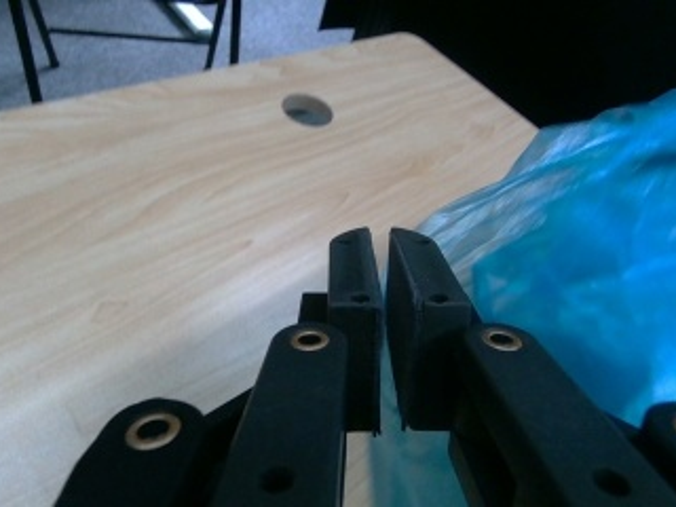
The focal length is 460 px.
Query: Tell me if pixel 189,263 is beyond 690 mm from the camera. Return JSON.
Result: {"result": false}
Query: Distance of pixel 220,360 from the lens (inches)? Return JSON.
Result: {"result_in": 10.4}
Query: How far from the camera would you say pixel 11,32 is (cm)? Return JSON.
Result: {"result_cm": 132.1}
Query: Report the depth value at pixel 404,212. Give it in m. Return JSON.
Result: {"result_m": 0.385}
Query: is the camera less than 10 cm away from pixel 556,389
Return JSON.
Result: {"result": true}
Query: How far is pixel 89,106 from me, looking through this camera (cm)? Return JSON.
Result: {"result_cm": 36.2}
